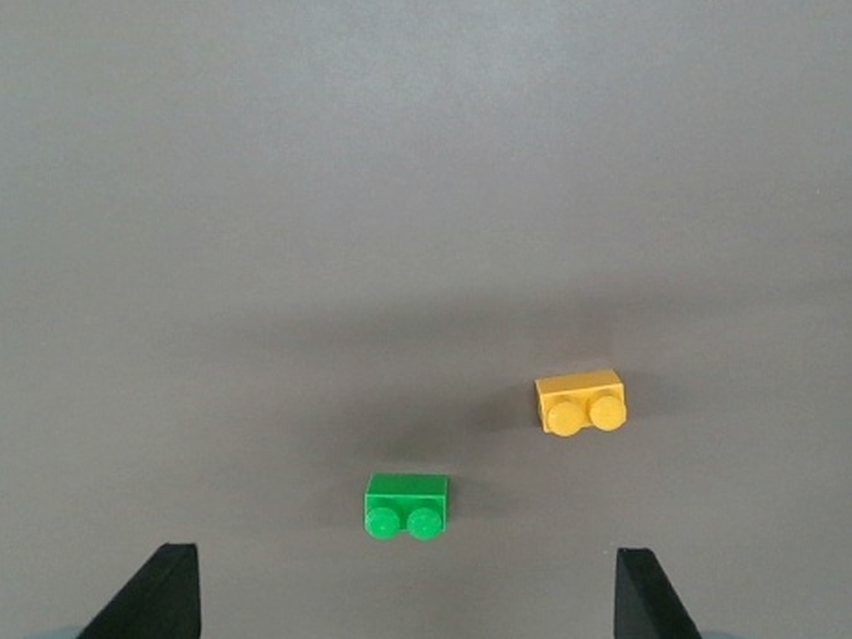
The maximum extent of the yellow block is roughly 6 cm.
The yellow block has a width of 4 cm.
